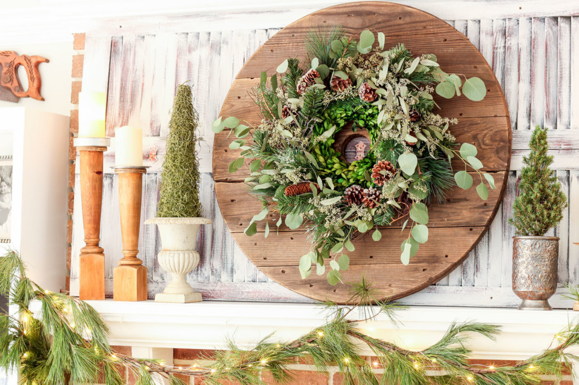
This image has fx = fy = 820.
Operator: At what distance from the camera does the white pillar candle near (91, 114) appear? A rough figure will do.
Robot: The white pillar candle near (91, 114) lies at roughly 2.47 metres from the camera.
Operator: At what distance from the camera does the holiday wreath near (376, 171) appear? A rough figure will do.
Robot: The holiday wreath near (376, 171) lies at roughly 2.21 metres from the camera.
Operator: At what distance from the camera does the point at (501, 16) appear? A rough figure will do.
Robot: The point at (501, 16) lies at roughly 2.40 metres from the camera.
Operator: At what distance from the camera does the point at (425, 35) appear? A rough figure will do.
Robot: The point at (425, 35) lies at roughly 2.39 metres from the camera.
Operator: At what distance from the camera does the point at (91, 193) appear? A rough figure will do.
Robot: The point at (91, 193) lies at roughly 2.47 metres from the camera.
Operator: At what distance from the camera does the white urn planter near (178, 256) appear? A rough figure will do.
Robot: The white urn planter near (178, 256) lies at roughly 2.37 metres from the camera.
